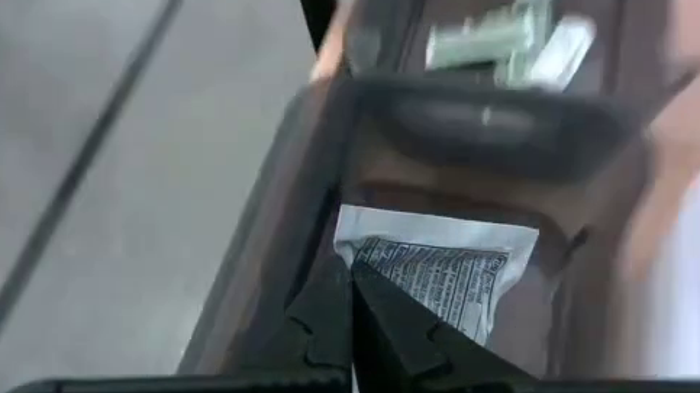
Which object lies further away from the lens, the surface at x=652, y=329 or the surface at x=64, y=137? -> The surface at x=64, y=137.
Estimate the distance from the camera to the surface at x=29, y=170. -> 1556mm.
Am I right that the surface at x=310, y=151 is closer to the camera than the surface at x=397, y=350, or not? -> No.
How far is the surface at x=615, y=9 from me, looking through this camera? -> 294mm.
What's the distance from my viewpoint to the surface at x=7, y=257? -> 1409mm.
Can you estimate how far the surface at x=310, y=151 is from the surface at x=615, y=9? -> 213mm.
